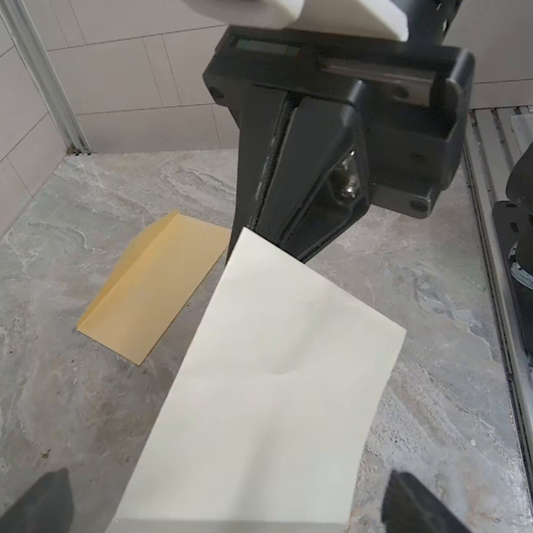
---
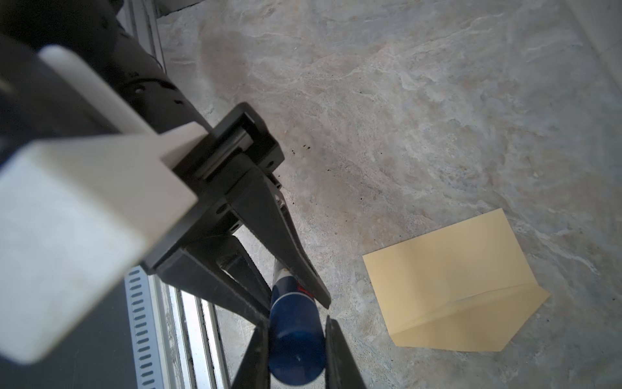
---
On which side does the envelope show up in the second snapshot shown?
right
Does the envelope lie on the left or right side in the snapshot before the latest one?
left
